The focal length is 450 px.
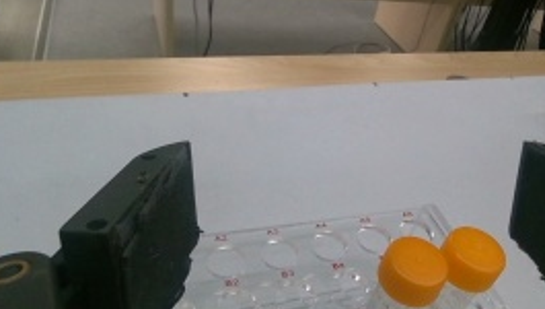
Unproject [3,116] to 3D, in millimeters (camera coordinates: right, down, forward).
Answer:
(-204, -29, 357)

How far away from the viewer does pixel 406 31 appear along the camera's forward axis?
204.4 cm

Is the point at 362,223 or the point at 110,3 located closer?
the point at 362,223

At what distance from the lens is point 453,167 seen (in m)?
0.379

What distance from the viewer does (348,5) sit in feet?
8.158

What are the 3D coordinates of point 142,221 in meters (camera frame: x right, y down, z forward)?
(-0.020, 0.011, 0.073)

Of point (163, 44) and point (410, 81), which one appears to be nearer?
point (410, 81)

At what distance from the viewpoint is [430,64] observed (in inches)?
22.67

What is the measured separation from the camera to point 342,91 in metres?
0.453

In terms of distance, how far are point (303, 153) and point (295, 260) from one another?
179mm

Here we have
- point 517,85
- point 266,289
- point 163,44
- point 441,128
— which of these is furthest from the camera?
point 163,44

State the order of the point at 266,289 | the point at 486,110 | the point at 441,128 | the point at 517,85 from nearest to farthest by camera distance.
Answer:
the point at 266,289 < the point at 441,128 < the point at 486,110 < the point at 517,85

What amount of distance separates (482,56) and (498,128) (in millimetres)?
229

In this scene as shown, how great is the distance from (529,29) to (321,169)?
1491 millimetres

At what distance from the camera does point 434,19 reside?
179.4 centimetres

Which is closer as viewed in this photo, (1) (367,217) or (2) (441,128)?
(1) (367,217)

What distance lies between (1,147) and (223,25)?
1.825 metres

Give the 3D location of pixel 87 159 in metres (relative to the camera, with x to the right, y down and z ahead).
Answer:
(-0.132, 0.004, 0.332)

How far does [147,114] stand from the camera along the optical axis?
0.383 m

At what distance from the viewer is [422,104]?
456 millimetres

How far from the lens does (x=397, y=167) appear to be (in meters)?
0.370

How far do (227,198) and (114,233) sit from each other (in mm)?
254

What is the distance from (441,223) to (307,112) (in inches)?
8.37
